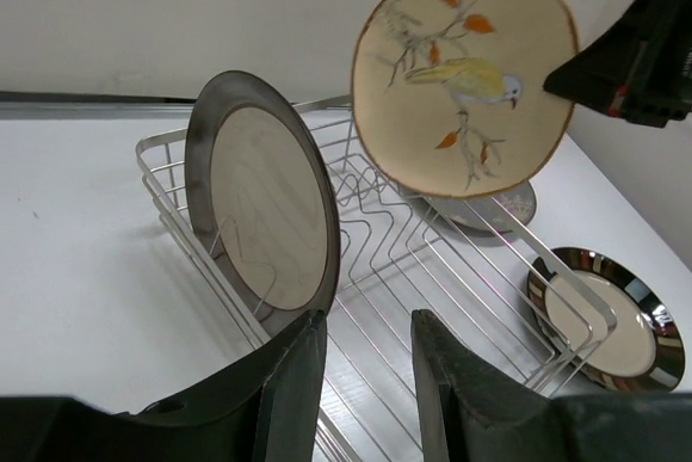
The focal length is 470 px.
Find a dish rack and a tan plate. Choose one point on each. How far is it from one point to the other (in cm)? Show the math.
Dish rack: at (409, 259), depth ≈ 57.6 cm
Tan plate: at (457, 50), depth ≈ 40.4 cm
Gap across the image ≈ 18.2 cm
Depth gap = 57.6 − 40.4 = 17.2 cm
Distance = √(gap across the image² + depth gap²) = √(18.2² + 17.2²) = 25.0 cm
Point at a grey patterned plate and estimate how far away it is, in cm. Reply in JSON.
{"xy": [518, 199], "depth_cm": 69.9}
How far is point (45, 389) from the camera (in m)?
0.37
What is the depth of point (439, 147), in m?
0.42
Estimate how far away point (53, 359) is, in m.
0.38
